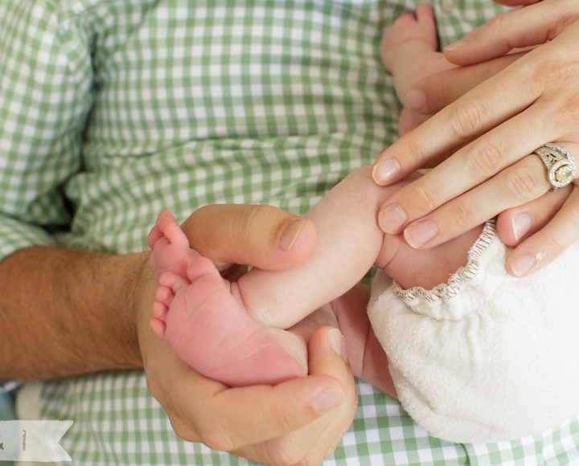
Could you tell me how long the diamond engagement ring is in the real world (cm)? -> I'd say 2.1 cm.
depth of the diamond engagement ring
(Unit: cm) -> 37.6 cm from the camera.
